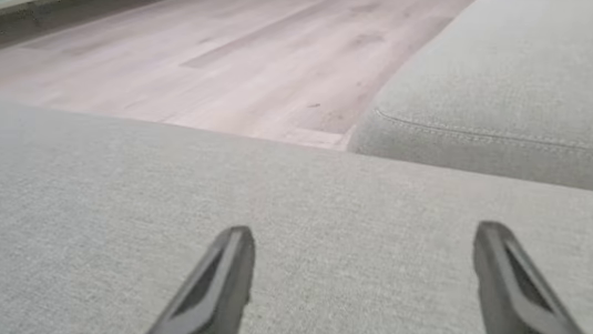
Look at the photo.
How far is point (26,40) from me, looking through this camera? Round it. Looking through the camera, point (26,40) is about 226 cm away.
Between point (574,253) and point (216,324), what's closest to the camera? Point (574,253) and point (216,324) differ in depth, and the closer of them is point (216,324).
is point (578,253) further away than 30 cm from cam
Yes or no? no
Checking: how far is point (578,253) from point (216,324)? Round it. In the real scene, point (578,253) and point (216,324) are separated by 20 cm, point to point.
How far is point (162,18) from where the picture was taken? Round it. The distance between the camera and point (162,18) comes out to 249 cm.
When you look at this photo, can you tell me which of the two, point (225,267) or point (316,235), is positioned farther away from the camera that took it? Comparing point (316,235) and point (225,267), the more distant object is point (316,235).
